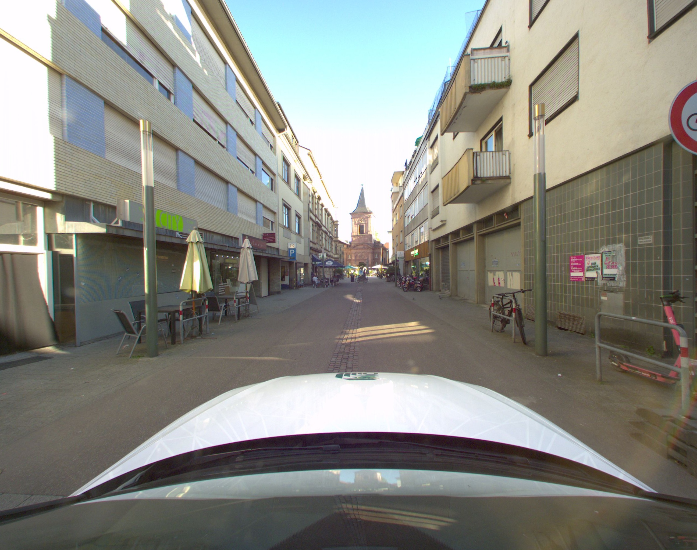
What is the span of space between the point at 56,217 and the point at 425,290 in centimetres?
1837

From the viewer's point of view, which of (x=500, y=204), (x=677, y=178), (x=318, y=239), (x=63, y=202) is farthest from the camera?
(x=318, y=239)

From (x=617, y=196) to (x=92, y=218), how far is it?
11.3 m

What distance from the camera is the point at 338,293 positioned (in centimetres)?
1969

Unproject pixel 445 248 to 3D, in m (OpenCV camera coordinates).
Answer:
(6.31, -1.73, 17.88)

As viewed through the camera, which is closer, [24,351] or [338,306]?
[24,351]

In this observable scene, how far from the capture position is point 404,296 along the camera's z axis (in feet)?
53.7

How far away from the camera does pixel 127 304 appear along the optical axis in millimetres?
6928

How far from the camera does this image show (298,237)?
2602cm

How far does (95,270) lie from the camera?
6039 millimetres

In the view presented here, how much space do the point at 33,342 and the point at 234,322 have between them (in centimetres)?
396

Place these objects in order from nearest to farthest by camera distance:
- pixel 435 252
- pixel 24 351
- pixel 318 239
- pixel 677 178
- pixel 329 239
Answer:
pixel 677 178, pixel 24 351, pixel 435 252, pixel 318 239, pixel 329 239

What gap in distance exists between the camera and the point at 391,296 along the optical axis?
54.6 feet

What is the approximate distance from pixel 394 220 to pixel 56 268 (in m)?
39.8

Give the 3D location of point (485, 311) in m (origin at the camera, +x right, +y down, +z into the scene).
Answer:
(4.88, 1.40, 9.64)

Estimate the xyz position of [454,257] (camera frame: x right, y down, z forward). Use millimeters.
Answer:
(5936, -922, 15300)

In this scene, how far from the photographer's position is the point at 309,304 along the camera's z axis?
41.6 feet

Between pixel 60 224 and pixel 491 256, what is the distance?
44.2 feet

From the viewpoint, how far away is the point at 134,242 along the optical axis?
7.14 metres

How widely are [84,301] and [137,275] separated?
61.5 inches

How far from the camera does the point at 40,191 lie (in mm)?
5135

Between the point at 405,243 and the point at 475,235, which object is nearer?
the point at 475,235

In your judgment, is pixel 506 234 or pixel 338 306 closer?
pixel 506 234
